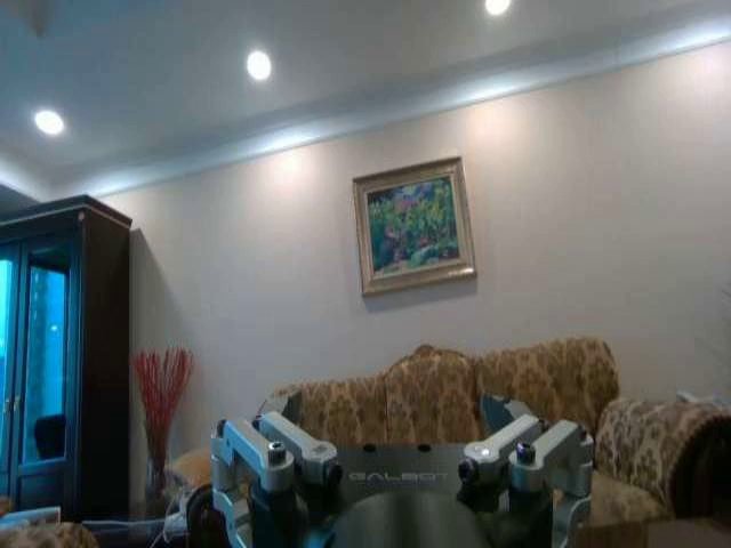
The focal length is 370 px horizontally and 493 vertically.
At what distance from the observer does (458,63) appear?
2.629m

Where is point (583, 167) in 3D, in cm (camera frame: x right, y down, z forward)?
(145.4, -58.3, 250.9)

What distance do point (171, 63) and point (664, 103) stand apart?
325.1 cm

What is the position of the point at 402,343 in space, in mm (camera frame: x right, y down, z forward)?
(225, 313, 2519)

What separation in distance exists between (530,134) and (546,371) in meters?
1.284

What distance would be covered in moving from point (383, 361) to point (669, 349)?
1782 mm

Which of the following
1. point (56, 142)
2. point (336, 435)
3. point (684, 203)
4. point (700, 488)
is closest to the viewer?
point (700, 488)

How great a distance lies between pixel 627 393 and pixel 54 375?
364.9 cm

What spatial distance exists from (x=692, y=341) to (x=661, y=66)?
140.5cm

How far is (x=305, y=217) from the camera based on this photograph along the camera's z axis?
2.746 meters

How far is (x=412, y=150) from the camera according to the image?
2.707 metres

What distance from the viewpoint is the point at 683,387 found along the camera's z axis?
223.1 centimetres

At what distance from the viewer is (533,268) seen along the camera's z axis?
2467 mm

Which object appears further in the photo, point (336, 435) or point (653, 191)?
point (653, 191)

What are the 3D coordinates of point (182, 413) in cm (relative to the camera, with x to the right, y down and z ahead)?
(-134.1, 71.1, 264.0)

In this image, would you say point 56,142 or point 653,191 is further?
point 56,142

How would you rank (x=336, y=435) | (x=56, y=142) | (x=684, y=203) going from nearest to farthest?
(x=336, y=435) < (x=684, y=203) < (x=56, y=142)

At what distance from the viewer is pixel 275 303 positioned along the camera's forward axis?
2678 mm

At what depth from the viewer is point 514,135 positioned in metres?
2.611

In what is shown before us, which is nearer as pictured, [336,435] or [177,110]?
[336,435]

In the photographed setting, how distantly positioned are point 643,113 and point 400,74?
166.6cm

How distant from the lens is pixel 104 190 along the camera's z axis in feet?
10.032

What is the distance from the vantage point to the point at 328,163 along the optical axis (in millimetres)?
2784
